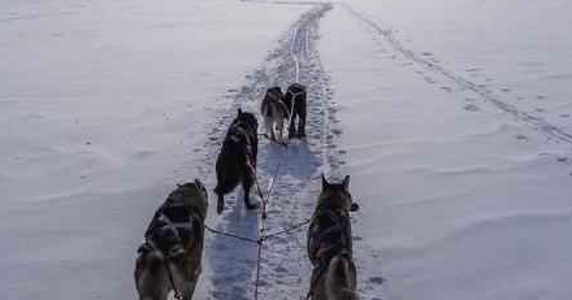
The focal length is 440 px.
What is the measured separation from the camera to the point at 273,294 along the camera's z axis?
12.5ft

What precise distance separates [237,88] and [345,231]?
6527 mm

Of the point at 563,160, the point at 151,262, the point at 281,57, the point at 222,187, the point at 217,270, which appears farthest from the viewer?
the point at 281,57

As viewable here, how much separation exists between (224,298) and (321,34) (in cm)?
1486

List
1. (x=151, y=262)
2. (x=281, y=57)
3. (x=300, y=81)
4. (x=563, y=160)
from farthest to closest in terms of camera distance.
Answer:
1. (x=281, y=57)
2. (x=300, y=81)
3. (x=563, y=160)
4. (x=151, y=262)

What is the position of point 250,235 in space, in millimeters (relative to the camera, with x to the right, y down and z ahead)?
(-381, 876, 4612)

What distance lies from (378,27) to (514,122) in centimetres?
1187

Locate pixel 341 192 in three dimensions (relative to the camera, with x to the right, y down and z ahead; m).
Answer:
(0.50, 0.39, 4.18)

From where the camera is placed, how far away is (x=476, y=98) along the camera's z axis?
8.46 m

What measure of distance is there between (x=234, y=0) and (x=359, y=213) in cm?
3425

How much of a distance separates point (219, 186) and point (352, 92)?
510 centimetres

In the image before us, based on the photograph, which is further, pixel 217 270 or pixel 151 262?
pixel 217 270

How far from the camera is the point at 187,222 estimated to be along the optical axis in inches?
140

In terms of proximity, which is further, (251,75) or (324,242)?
(251,75)

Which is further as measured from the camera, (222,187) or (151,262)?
(222,187)

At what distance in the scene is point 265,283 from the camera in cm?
392

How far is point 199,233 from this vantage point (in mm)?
3739

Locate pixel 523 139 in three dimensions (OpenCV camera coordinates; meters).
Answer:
(3.33, -0.17, 6.55)

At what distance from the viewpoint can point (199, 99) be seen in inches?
348

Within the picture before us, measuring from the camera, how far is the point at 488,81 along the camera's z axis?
31.1 ft

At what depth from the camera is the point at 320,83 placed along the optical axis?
996 centimetres

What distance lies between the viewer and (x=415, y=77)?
1029cm

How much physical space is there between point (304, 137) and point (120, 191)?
121 inches
